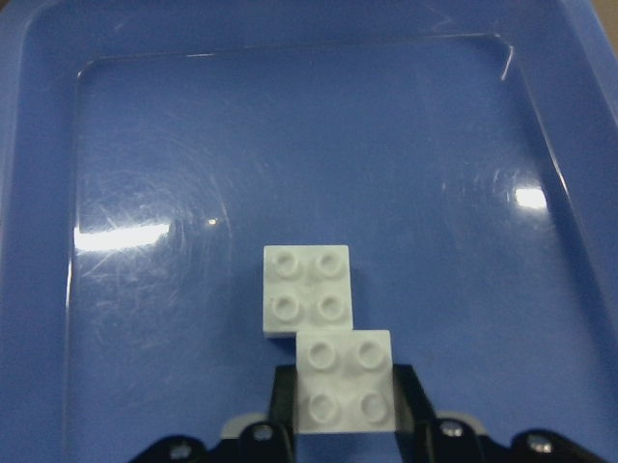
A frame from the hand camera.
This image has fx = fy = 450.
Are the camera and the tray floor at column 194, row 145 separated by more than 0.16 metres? Yep.
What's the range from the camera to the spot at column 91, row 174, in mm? About 194 millimetres.
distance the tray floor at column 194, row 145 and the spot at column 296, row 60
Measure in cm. Looks like 6.8 centimetres.
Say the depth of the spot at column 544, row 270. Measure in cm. Looks like 19.0 centimetres.
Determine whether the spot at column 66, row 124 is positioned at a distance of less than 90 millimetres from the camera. Nope.
